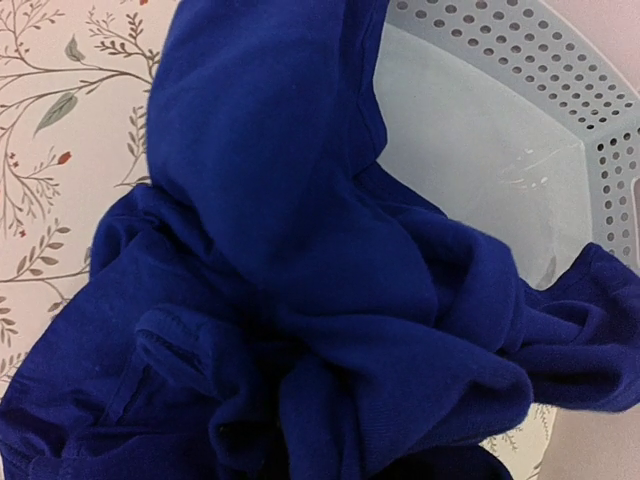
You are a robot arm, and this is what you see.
1. Estimate depth: the point at (x=54, y=263).
13.0 centimeters
2. Tell me how far it is between the point at (x=130, y=109) and the point at (x=394, y=44).
17.9 centimeters
3. Check the photo: how much farther is the point at (x=159, y=45) than the point at (x=143, y=239)?
4.0 centimeters
4. Pick the farther one: the point at (x=81, y=303) or the point at (x=130, y=109).
the point at (x=130, y=109)
5. Of the point at (x=394, y=44) and the point at (x=351, y=420), which has the smaller depth?
the point at (x=351, y=420)
